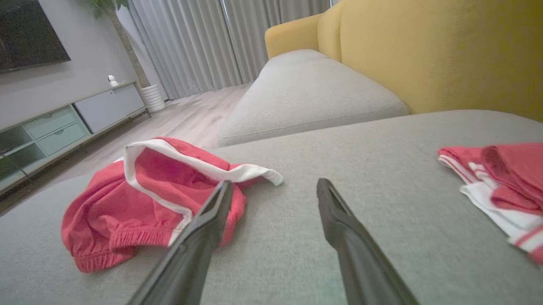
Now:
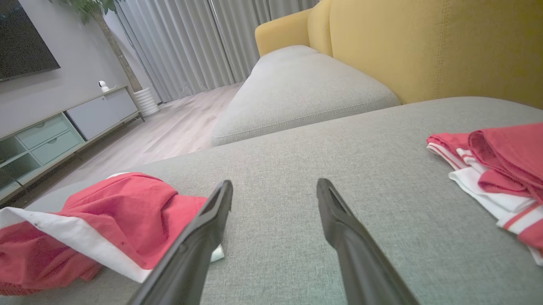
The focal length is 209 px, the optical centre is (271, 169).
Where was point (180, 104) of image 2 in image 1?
[186, 102]
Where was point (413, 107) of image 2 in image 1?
[424, 117]
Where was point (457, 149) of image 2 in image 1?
[469, 163]
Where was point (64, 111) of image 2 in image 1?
[72, 103]
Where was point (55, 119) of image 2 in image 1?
[63, 111]
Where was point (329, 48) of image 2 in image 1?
[338, 53]
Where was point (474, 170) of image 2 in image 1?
[486, 185]
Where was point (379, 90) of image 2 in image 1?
[388, 99]
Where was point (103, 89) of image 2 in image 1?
[112, 83]
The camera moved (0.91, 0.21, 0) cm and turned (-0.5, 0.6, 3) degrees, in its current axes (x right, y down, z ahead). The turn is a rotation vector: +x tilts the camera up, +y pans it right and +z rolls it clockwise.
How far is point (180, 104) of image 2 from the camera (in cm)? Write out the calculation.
Same point in image 1: (186, 102)
Lens distortion: small
With the camera's turn undone = (186, 102) rotated by (0.5, -0.6, -3) degrees = (180, 104)
Disparity in x = 180 - 180 = 0 px, too small to triangulate
Depth by eye ≈ 316.0 cm
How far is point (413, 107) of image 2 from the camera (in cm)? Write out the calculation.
Same point in image 1: (424, 117)
Lens distortion: small
With the camera's turn undone = (424, 117) rotated by (0.5, -0.6, -3) degrees = (418, 108)
Disparity in x = 418 - 413 = 5 px, too small to triangulate
Depth by eye ≈ 36.5 cm
